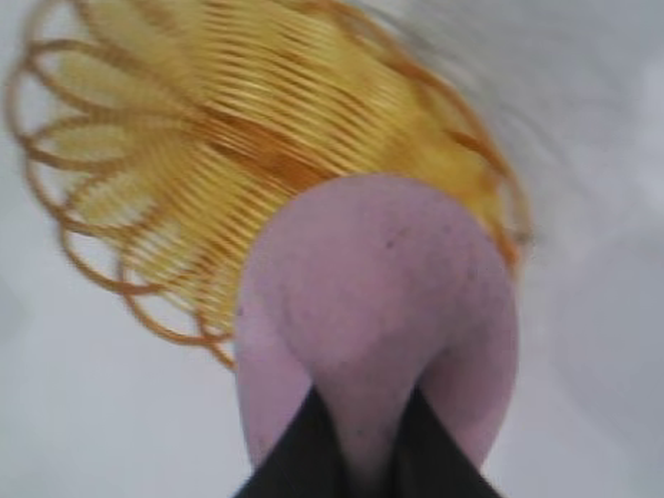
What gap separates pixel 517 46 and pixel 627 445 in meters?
0.143

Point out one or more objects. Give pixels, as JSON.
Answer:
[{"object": "yellow wicker basket", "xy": [194, 118]}, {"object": "peach", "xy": [379, 306]}]

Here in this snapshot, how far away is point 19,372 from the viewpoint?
0.347 metres

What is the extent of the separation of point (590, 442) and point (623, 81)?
4.95 inches

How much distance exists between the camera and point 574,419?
0.260 meters

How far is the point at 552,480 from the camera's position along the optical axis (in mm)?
267

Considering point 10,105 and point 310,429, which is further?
point 10,105

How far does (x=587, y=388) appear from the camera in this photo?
25.6 cm

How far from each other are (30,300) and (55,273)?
0.059 ft

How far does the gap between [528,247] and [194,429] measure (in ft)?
0.552

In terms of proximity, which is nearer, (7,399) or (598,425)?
(598,425)

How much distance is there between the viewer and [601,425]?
25.8cm

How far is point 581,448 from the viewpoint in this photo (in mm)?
261

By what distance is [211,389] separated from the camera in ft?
1.051

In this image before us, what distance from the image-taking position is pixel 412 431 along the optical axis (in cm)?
9.7

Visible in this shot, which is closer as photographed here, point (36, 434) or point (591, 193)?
point (591, 193)

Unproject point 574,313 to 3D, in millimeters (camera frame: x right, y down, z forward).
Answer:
(84, 22, 252)

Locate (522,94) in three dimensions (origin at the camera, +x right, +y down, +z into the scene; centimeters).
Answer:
(6.4, -5.2, 24.3)
